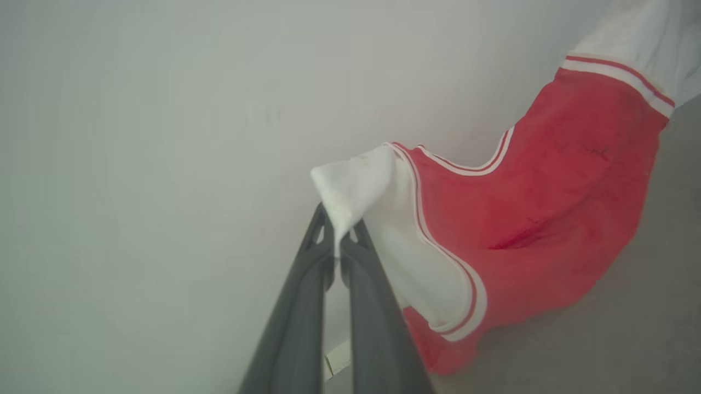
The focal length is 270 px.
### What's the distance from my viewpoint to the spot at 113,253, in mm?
That's 291 mm.

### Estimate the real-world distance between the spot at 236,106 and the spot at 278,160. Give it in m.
Somewhere around 0.068 m.

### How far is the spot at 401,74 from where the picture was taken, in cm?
I'd estimate 29.1 cm.

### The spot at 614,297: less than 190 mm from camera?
No.

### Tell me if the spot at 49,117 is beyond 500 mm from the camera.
No.

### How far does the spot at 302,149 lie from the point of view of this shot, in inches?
It's 11.8 in away.

